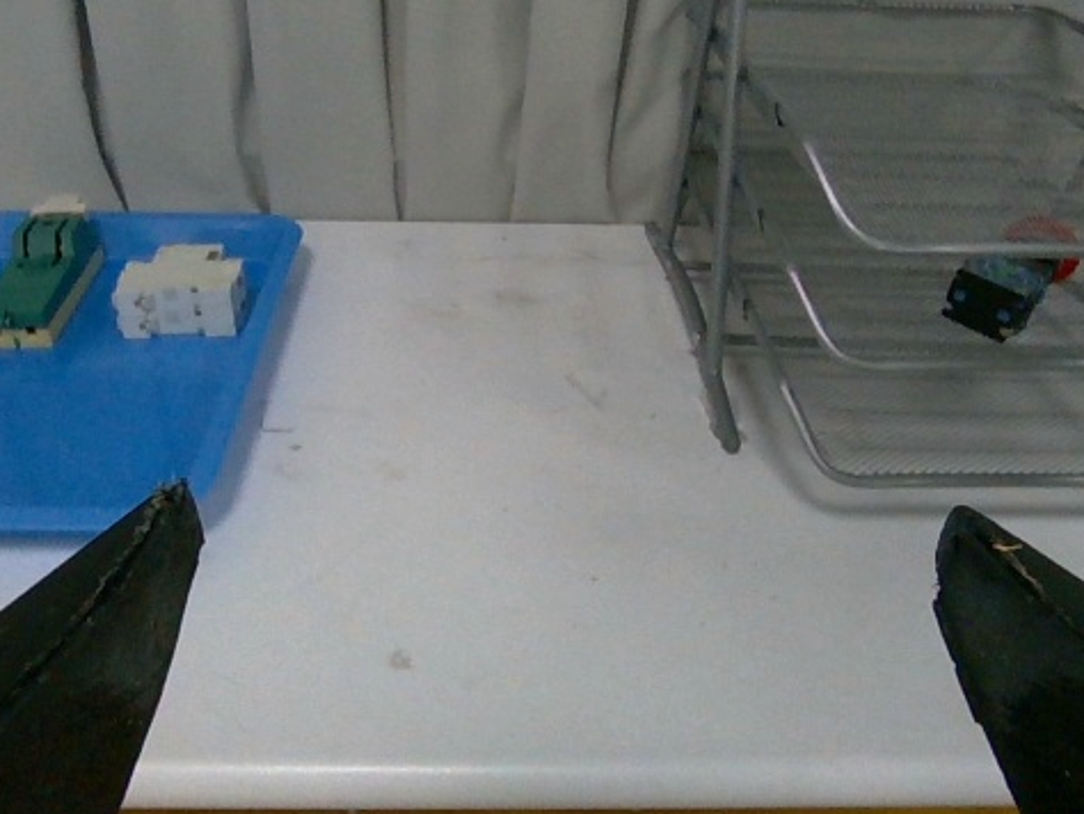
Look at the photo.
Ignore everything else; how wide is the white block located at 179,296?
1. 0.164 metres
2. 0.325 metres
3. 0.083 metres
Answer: 3. 0.083 metres
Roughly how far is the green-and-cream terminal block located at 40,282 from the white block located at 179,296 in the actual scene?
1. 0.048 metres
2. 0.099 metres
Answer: 2. 0.099 metres
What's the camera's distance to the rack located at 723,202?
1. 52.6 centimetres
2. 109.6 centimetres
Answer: 1. 52.6 centimetres
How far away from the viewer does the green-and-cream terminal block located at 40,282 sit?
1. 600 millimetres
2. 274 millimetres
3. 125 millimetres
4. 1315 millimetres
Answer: 1. 600 millimetres
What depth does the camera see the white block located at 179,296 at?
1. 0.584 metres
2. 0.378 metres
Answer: 1. 0.584 metres
